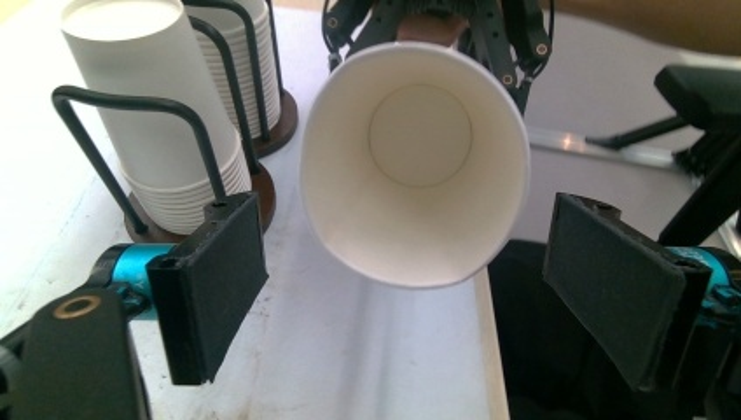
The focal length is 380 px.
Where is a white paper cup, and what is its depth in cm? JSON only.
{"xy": [387, 118], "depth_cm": 14.9}
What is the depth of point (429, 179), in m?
0.16
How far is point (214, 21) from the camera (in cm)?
24.4
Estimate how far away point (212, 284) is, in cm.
7.7
